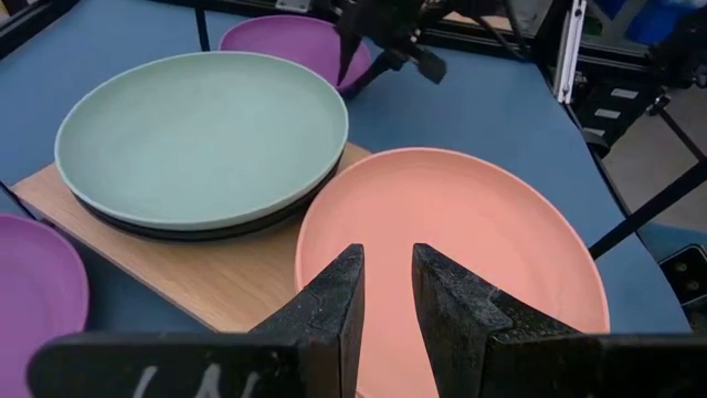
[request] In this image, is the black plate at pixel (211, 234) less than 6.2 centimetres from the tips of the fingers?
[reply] no
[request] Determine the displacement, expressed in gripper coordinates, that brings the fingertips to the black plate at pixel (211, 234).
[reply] left: 9.3 centimetres, down: 3.2 centimetres, forward: 8.9 centimetres
